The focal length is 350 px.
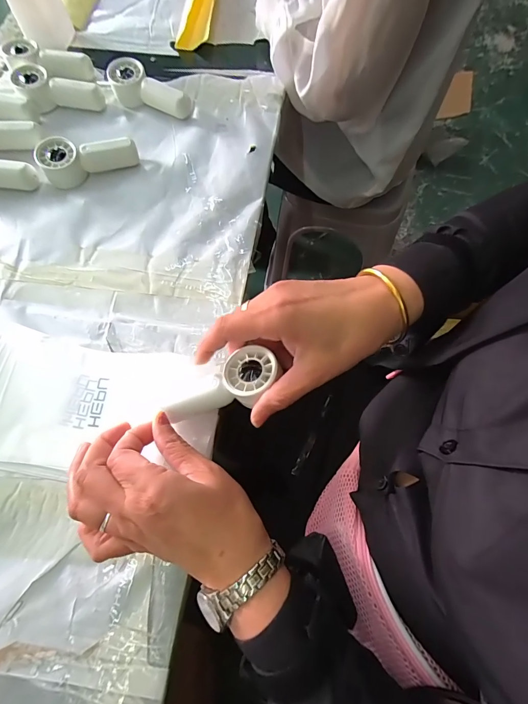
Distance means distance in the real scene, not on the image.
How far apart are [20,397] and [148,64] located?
19.58 inches

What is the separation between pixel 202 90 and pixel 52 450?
0.498m

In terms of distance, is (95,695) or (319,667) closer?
(319,667)

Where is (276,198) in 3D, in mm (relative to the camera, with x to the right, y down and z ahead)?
(39, -501, 1162)

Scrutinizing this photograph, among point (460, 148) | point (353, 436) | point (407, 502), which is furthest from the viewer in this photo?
point (460, 148)

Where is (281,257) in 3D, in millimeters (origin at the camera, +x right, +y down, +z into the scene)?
(48, -255, 959)

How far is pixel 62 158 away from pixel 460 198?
4.585 ft

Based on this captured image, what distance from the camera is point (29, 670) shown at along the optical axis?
0.267 m

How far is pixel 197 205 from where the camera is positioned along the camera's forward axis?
1.387 feet

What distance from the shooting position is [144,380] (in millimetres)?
340

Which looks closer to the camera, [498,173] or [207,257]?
[207,257]

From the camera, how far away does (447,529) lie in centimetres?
19.6

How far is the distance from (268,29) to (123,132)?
9.60 inches

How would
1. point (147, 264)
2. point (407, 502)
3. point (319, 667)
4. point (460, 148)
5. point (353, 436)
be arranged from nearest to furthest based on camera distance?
point (319, 667), point (407, 502), point (147, 264), point (353, 436), point (460, 148)

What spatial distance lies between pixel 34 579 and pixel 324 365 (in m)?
0.291

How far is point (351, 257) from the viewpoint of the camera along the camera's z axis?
1268 millimetres

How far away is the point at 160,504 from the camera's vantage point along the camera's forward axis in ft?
0.739

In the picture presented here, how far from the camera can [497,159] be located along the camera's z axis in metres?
1.387

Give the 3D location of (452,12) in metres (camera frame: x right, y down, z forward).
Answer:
(0.221, -0.398, 0.416)

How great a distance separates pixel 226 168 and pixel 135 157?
113 mm

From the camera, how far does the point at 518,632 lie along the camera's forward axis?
0.488ft

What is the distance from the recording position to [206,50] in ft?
1.739
